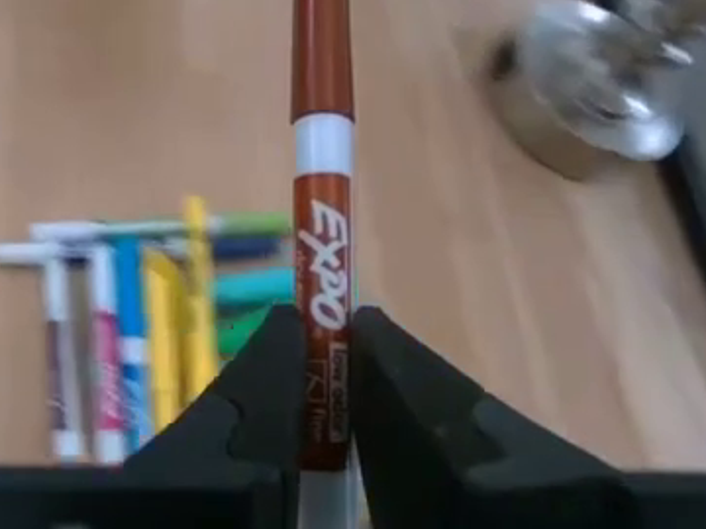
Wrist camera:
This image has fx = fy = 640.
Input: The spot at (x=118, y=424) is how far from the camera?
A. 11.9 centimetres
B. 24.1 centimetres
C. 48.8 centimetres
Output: B.
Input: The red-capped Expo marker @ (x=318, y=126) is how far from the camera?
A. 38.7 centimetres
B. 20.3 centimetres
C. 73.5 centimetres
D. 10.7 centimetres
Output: D.
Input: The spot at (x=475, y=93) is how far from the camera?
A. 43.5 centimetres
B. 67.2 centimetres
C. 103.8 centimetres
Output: A.
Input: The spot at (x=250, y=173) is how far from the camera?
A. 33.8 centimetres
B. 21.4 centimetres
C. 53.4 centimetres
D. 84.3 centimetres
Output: A.
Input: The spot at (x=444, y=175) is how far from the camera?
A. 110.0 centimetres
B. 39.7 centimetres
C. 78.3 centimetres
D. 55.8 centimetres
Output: B.
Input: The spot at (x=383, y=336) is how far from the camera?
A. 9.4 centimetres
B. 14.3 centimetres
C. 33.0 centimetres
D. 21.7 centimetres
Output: A.
